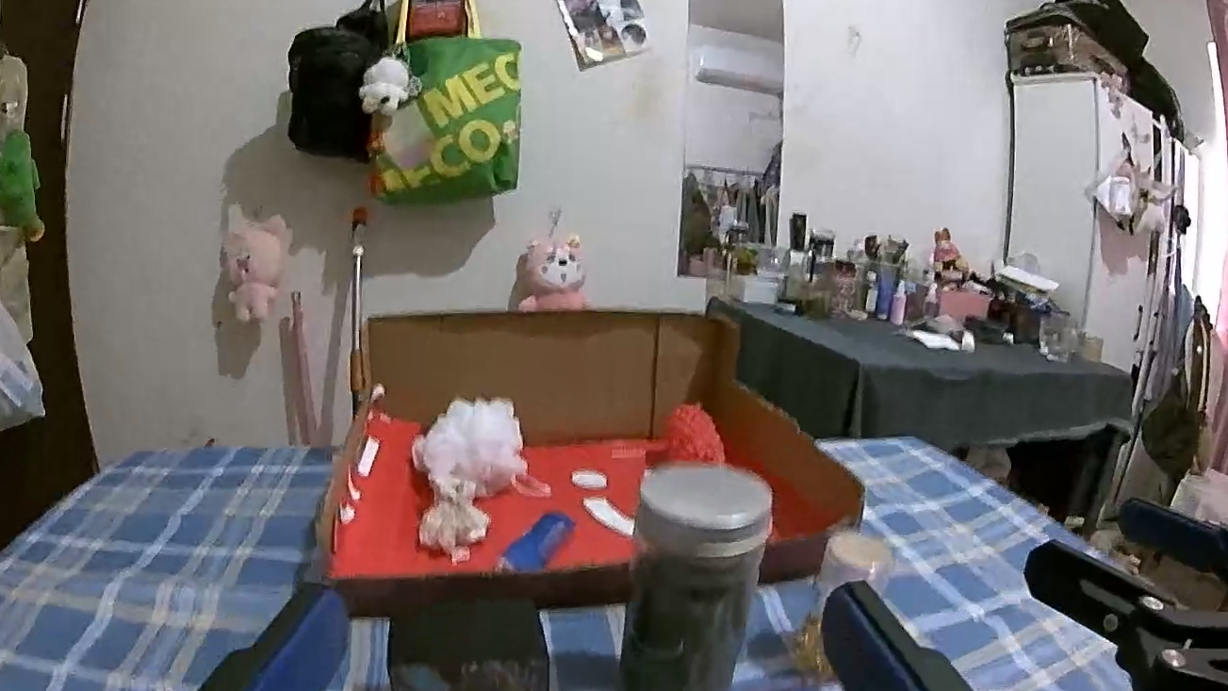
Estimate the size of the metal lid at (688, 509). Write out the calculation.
Physical span ~ 5.3 cm
Edges: (638, 507), (770, 513)
Span in the image = sqrt((770 - 638)**2 + (513 - 507)**2) = 132 px
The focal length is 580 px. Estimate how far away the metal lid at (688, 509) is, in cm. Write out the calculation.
Distance from the camera = focal length * physical span / span in the image = 580 * 5.3 / 132 = 23.3 cm
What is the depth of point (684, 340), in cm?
57.9
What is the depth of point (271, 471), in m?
0.505
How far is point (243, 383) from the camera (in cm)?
136.1
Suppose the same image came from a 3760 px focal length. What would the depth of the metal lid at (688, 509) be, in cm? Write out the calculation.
Distance from the camera = focal length * physical span / span in the image = 3760 * 5.3 / 132 = 151.0 cm
